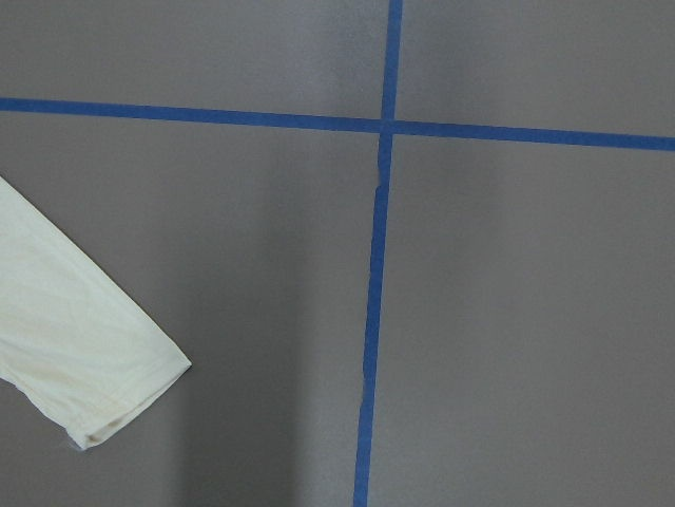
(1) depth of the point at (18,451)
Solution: 36 centimeters
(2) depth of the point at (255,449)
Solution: 36 centimeters
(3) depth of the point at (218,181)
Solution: 36 centimeters
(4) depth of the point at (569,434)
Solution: 35 centimeters
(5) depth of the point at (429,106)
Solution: 36 centimeters
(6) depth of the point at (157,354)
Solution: 36 centimeters
